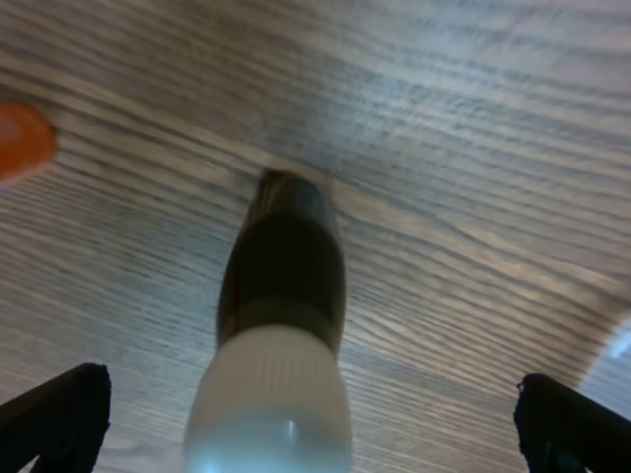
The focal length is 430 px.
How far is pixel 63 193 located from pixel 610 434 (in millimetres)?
183

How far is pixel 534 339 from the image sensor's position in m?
0.195

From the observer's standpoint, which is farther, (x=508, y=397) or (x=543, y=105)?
(x=508, y=397)

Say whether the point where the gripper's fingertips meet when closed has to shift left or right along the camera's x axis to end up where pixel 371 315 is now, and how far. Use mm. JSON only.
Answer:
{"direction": "right", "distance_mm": 26}

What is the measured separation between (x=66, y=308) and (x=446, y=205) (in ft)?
0.549

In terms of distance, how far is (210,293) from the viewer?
18.3 centimetres

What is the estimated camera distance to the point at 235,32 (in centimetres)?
14.8

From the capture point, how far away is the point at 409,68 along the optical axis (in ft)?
0.502

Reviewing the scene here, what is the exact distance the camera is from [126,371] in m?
0.196

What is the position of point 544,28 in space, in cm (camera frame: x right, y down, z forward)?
(8.1, -7.3, 14.9)

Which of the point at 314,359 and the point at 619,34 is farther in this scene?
the point at 619,34

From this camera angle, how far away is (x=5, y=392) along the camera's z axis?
200mm

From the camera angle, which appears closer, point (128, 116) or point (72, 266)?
point (128, 116)

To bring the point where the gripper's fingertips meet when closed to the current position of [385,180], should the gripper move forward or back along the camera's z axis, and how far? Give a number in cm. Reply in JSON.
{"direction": "forward", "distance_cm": 7.2}

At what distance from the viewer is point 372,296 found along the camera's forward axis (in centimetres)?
18.5

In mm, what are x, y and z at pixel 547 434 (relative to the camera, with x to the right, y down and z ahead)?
(46, 39, 83)

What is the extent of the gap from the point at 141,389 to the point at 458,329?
0.150 meters

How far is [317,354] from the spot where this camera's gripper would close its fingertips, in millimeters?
20

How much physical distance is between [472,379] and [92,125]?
0.644 feet

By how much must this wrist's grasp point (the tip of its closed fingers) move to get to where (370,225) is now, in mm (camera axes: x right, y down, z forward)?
(24, -39, 78)

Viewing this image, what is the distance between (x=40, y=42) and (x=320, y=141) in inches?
4.10

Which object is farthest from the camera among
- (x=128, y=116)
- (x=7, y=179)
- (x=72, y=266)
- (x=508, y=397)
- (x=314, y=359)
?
(x=508, y=397)

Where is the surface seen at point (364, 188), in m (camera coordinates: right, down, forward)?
(0.019, -0.019, 0.168)

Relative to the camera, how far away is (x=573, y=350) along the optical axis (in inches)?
7.77

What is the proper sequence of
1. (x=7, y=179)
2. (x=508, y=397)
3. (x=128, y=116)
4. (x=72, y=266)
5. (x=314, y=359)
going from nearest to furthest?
(x=314, y=359) < (x=7, y=179) < (x=128, y=116) < (x=72, y=266) < (x=508, y=397)

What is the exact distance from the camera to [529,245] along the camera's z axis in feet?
0.584

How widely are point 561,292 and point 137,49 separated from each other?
0.197m
